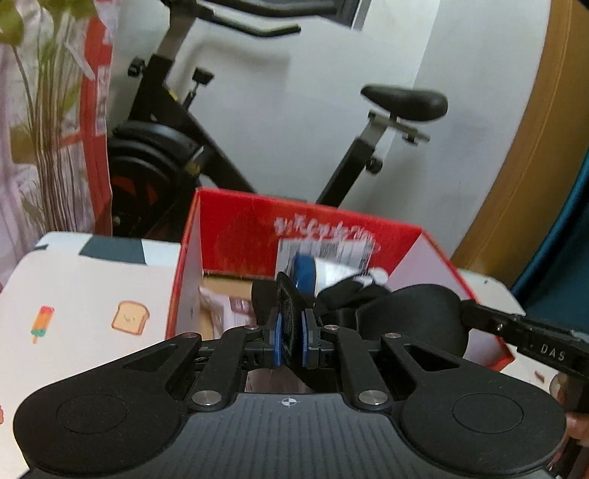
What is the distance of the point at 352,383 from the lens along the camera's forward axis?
0.202ft

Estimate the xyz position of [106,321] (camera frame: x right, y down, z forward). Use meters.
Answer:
(-0.207, 0.089, 0.250)

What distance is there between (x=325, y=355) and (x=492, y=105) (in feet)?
2.572

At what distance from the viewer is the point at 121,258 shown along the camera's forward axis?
334mm

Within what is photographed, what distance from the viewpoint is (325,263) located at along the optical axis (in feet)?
1.078

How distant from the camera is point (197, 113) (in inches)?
33.67

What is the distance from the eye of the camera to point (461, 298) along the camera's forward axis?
280 mm

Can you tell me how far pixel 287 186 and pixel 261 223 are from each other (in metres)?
0.769

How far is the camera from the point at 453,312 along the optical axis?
209mm

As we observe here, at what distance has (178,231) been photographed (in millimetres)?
756

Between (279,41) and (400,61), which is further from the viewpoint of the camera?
(400,61)

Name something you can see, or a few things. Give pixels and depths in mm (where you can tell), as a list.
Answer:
- red box [258,227]: 320 mm
- black strap [287,306]

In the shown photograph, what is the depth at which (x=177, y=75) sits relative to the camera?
76.6 cm

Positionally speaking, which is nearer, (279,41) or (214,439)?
(214,439)

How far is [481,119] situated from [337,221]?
23.56 inches

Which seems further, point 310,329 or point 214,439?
point 310,329

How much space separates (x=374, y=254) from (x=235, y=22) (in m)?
0.792

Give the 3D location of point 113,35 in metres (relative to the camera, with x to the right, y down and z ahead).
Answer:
(-0.347, -0.399, 0.349)
